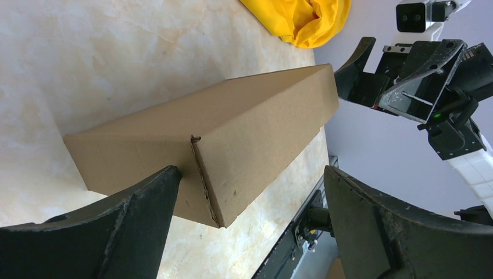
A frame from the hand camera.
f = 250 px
Along the gripper's pointing direction, the plain brown corrugated cardboard box near (231,132) lies ahead of the fingertips by 2.5 cm.
Aligning the TCP with the plain brown corrugated cardboard box near (231,132) requires a shift to the left.
